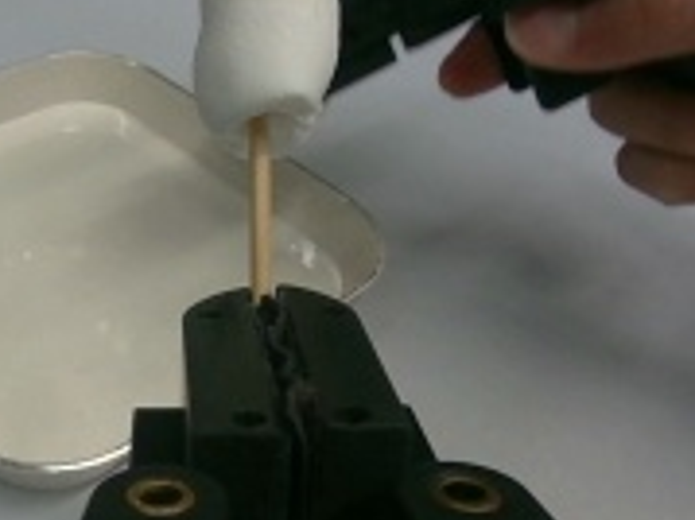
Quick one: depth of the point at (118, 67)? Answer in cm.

~31.3 cm

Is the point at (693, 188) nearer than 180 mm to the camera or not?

No

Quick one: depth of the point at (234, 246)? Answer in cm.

~27.5 cm

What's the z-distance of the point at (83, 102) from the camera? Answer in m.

~0.314 m

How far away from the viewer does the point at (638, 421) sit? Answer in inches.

~10.5 in

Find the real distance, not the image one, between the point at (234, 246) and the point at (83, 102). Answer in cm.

~9.3 cm

